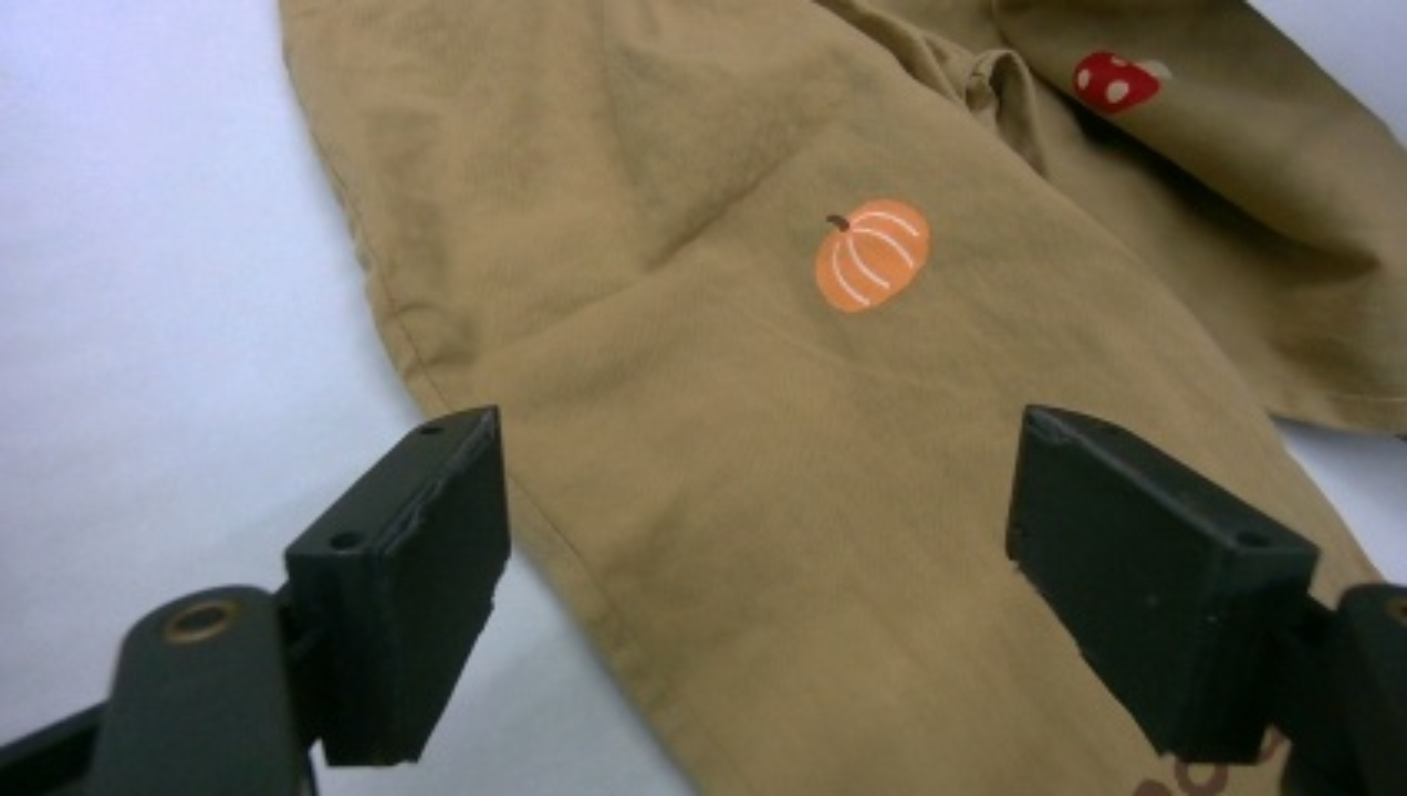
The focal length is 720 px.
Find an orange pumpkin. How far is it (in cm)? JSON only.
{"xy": [871, 257], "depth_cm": 17.6}
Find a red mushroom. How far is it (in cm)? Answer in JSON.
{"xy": [1116, 84], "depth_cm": 21.5}
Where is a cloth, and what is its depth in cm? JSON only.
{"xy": [774, 233], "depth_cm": 18.6}
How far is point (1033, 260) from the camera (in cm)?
16.9
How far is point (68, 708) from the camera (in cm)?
12.4
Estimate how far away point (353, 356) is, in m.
0.164
